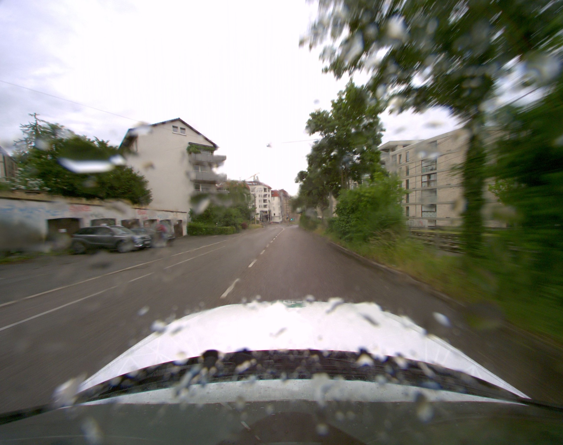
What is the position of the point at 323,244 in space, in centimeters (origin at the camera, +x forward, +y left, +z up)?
(1381, -248, -148)

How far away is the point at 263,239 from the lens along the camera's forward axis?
18966 millimetres

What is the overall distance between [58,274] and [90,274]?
1017 millimetres

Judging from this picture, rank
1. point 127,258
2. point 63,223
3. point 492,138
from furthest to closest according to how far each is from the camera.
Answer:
point 63,223
point 127,258
point 492,138

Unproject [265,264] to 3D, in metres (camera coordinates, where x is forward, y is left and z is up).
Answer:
(7.69, 0.73, -1.56)

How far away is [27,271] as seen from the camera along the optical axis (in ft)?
25.1

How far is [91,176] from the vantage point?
19376 millimetres

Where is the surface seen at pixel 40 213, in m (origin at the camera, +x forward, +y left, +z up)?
(11.60, 13.47, 0.42)

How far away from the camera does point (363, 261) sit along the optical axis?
780 cm

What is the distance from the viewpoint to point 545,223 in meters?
3.03

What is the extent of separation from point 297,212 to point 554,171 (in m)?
72.0

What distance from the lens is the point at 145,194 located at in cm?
2445

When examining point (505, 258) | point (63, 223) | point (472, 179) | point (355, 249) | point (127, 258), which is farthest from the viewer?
point (63, 223)

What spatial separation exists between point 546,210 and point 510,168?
1.16 meters

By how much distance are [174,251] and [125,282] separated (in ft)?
24.0

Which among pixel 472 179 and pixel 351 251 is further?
pixel 351 251

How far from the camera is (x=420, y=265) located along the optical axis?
528cm

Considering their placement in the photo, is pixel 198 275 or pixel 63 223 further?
pixel 63 223

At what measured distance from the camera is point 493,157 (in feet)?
9.34

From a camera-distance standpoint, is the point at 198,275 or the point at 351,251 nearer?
the point at 198,275

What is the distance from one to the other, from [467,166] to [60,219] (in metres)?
19.4

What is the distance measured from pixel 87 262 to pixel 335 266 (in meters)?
10.6

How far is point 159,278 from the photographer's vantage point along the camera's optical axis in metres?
6.38
